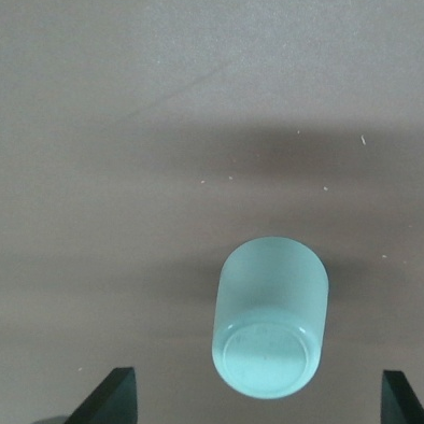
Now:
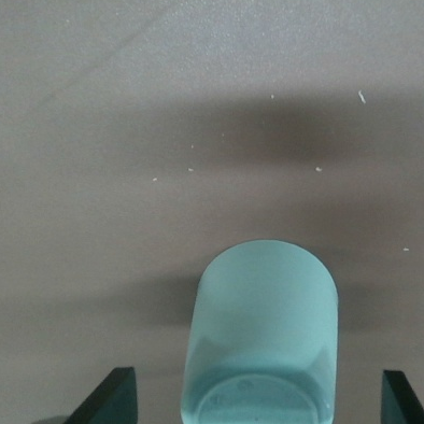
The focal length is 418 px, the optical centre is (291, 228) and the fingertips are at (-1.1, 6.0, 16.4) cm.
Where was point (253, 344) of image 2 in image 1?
[268, 304]
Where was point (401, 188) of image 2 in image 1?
[386, 209]
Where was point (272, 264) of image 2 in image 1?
[284, 254]
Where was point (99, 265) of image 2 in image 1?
[150, 242]
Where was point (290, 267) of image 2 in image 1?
[296, 258]
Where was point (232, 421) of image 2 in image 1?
[248, 357]
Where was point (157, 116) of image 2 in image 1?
[211, 136]
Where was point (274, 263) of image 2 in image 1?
[285, 253]
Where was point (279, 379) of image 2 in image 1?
[285, 328]
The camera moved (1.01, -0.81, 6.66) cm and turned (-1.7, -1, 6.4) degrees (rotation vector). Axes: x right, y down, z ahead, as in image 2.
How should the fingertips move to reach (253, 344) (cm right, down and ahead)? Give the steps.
Same point in image 1: (268, 304)
Lens distortion: small
Without the rotation = (268, 304) rotated by (1.7, 1, -6.4) degrees = (283, 293)
Parallax in y = 293 - 344 = -51 px
Pixels from centre = 293 - 228 = 65 px
Depth = (focal length * move down - pixels from centre * move ahead) / parallax = (418 * (-0.81) - 65 * 6.66) / (-51) = (-338.58 - 432.9) / (-51) = -771.48 / (-51) = 15.1 cm
Right of the camera = (x - centre x) * depth / focal length = (253 - 291) * 15.1 / 418 = -1.4 cm
Down from the camera = (y - centre y) * depth / focal length = (344 - 228) * 15.1 / 418 = 4.2 cm
Offset = (right, down, depth) - fingertips = (-1.4, 4.2, 15.1) - (-1.1, 6.0, 16.4) = (-0.3, -1.8, -1.3) cm
Between the fingers? no
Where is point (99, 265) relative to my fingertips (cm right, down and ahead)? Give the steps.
Same point in image 1: (150, 242)
Lens distortion: small
Without the rotation = (150, 242) rotated by (1.7, 1, -6.4) degrees = (160, 245)
Parallax in x = 160 - 99 = 61 px
Pixels from centre = 160 - 291 = -131 px
Depth = (focal length * move right - pixels from centre * move ahead) / parallax = (418 * 1.01 - (-131) * 6.66) / 61 = (422.18 - (-872.46)) / 61 = 1294.64 / 61 = 21.2 cm
Right of the camera = (x - centre x) * depth / focal length = (99 - 291) * 21.2 / 418 = -9.7 cm
Down from the camera = (y - centre y) * depth / focal length = (265 - 228) * 21.2 / 418 = 1.9 cm
Offset = (right, down, depth) - fingertips = (-9.7, 1.9, 21.2) - (-1.1, 6.0, 16.4) = (-8.6, -4.1, 4.8) cm
Between the fingers? no
